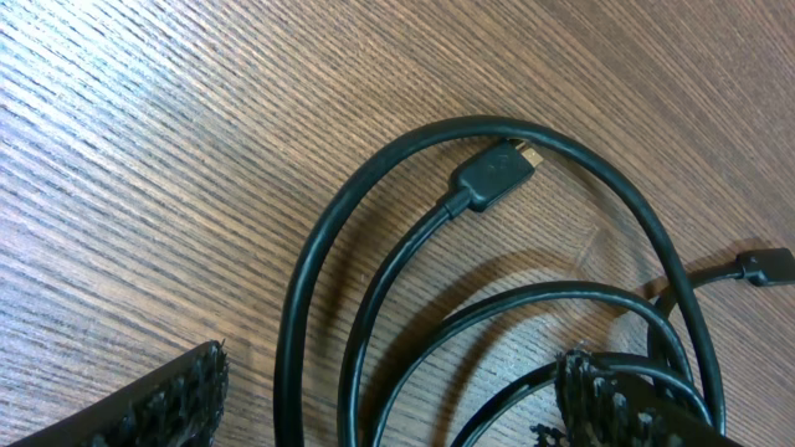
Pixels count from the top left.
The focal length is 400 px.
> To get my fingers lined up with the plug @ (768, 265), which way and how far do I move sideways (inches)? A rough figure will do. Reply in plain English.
The side-to-side move that centers the gripper on the plug @ (768, 265) is 6 in right.
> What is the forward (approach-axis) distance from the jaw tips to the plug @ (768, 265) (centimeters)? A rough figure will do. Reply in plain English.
Along the tool axis, the plug @ (768, 265) sits beyond the tool tip by 7 cm.
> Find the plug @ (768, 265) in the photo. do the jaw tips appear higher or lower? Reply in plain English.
In the photo, the jaw tips appear lower than the plug @ (768, 265).
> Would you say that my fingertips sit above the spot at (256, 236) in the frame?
No.
